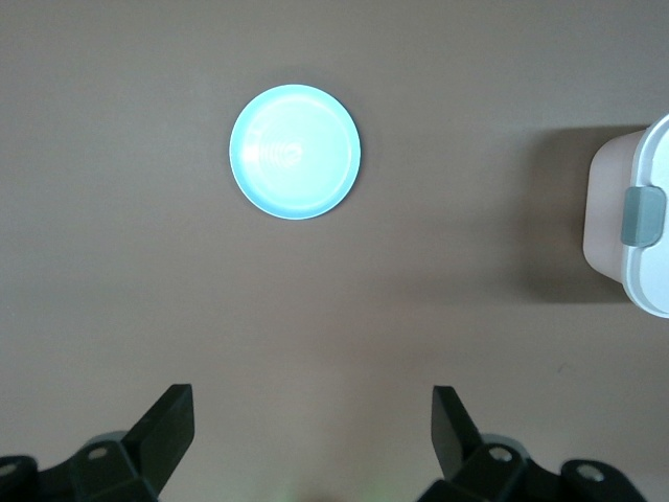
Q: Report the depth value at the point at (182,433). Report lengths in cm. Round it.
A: 14 cm, roughly.
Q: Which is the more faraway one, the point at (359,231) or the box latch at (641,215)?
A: The more distant is the point at (359,231).
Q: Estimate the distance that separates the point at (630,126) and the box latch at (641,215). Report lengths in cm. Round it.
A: Close to 21 cm.
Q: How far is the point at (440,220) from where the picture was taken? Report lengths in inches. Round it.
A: I'd say 24 in.
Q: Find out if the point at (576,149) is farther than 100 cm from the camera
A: no
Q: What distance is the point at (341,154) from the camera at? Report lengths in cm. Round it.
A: Somewhere near 58 cm.
